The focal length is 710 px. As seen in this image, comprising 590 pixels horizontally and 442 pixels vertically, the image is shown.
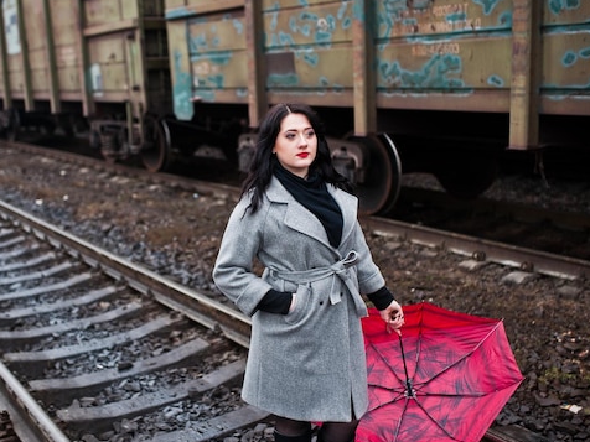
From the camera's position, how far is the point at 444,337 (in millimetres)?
2944

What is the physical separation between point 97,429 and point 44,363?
0.98m

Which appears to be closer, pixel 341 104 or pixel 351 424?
pixel 351 424

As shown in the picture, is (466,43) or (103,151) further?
(103,151)

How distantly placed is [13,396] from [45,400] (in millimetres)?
187

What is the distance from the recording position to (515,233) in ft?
22.0

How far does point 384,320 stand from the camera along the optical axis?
263cm

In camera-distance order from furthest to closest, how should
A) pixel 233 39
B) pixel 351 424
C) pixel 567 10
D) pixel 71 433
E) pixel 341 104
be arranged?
pixel 233 39
pixel 341 104
pixel 567 10
pixel 71 433
pixel 351 424

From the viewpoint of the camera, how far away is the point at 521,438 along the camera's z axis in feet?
10.3

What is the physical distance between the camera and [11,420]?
136 inches

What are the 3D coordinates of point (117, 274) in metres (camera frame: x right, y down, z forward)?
(-1.50, 0.45, 5.91)

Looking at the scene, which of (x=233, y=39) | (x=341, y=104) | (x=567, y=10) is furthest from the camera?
(x=233, y=39)

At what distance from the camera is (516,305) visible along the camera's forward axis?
4863mm

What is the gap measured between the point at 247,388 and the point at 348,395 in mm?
356

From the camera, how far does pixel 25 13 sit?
14.5 m

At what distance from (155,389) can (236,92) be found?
5052 millimetres

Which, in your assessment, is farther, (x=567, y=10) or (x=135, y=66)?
(x=135, y=66)

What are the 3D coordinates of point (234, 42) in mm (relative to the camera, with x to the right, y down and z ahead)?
(-694, -2056, 8181)

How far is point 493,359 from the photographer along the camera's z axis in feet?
9.32

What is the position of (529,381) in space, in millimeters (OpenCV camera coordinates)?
(1226, 843, 3761)

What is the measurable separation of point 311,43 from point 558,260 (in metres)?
3.19

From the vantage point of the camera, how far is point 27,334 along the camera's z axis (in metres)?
4.72

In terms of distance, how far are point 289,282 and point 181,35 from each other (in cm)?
731
